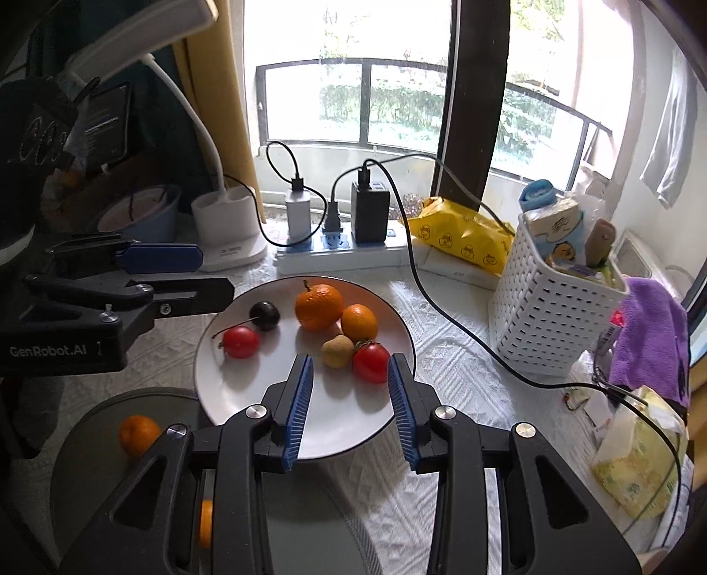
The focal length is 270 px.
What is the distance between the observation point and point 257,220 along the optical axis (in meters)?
0.353

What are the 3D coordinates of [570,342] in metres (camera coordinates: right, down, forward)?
(0.190, 0.046, 0.174)

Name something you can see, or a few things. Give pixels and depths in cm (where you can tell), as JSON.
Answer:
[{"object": "loaded power strip", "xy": [340, 259], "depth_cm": 31.2}, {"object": "balcony window", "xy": [363, 102]}]

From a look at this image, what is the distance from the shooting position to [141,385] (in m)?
0.191

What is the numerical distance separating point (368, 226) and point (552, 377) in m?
0.256

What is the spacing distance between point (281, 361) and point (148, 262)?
134 millimetres

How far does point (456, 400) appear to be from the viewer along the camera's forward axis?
0.649 feet

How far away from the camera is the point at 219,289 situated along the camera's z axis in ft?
0.400

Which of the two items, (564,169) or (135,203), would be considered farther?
(564,169)

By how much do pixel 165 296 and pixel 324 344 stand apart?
136mm

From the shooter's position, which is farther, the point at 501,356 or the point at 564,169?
the point at 564,169

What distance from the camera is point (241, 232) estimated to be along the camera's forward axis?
1.123 ft

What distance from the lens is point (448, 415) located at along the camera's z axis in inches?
2.93

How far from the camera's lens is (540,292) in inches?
6.38

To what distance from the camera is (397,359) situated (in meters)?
0.111

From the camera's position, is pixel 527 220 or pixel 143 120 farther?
pixel 143 120

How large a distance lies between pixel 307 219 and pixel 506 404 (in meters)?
0.276

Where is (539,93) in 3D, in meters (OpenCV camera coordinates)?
(1.192, -1.223, 1.050)
